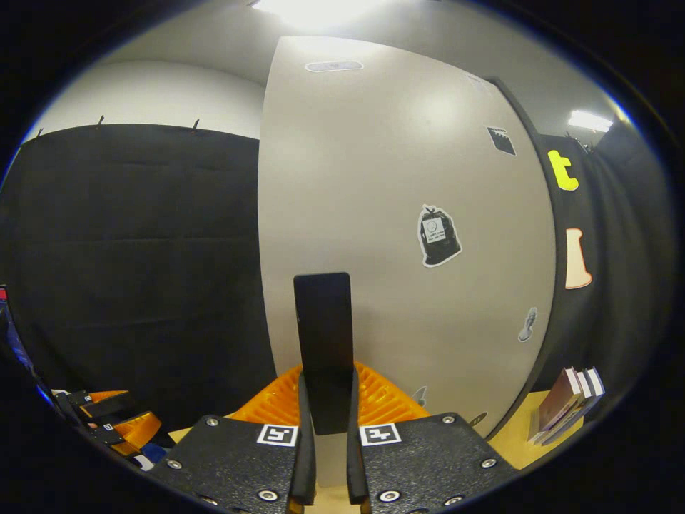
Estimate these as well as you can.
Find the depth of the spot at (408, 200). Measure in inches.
~6.1 inches
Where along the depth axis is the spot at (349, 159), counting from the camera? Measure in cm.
~16.1 centimeters
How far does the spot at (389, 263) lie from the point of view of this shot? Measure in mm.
~156 millimeters
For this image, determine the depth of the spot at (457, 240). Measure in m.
~0.151 meters
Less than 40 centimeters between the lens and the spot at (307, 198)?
yep
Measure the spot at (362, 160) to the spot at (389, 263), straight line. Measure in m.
~0.090 meters
